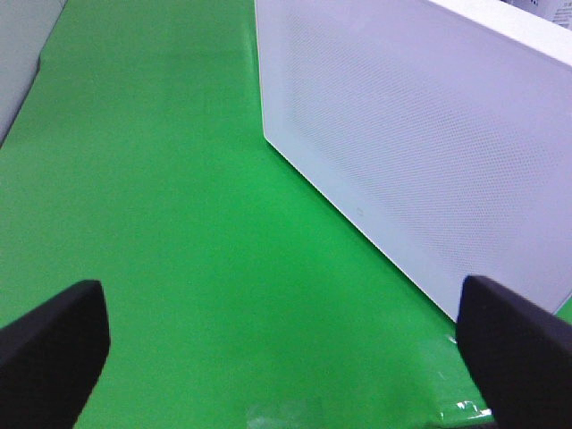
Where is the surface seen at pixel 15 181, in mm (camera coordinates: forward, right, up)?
(521, -314, 15)

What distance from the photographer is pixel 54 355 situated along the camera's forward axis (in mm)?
95

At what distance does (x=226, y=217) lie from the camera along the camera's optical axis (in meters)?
0.473

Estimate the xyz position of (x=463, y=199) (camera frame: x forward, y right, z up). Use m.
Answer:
(0.293, 0.118, -0.003)

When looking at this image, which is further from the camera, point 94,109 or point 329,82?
point 94,109

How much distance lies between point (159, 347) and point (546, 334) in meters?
0.349

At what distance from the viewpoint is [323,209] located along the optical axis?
0.475 metres

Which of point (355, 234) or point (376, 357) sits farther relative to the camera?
point (355, 234)

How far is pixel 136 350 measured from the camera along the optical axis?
1.245 ft

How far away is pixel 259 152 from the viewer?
21.24 inches

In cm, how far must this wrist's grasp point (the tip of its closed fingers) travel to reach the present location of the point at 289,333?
27.8

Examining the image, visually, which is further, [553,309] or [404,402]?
[404,402]

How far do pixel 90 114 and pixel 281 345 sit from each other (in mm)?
417

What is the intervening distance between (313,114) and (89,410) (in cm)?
30.7

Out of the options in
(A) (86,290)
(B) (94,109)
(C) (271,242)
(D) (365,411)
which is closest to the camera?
(A) (86,290)

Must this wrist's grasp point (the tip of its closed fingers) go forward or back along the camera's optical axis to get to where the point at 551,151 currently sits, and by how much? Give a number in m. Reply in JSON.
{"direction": "forward", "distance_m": 0.102}

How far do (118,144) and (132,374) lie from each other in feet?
0.977

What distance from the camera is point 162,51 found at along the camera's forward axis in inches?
27.64

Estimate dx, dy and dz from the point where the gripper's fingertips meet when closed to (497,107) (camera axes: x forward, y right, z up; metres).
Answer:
(0.117, 0.114, 0.078)

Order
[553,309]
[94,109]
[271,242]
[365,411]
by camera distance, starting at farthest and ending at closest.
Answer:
[94,109]
[271,242]
[365,411]
[553,309]

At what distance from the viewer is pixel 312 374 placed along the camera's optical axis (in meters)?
0.360

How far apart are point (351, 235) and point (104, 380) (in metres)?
0.258

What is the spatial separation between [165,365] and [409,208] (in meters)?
0.238

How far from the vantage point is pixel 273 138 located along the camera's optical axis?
506 millimetres

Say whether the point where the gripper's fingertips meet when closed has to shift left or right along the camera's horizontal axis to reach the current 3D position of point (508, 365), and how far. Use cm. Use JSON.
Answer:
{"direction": "right", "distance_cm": 5.0}

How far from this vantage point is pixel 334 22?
0.319 meters

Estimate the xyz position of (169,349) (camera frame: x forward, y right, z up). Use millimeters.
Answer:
(380, -98, -132)
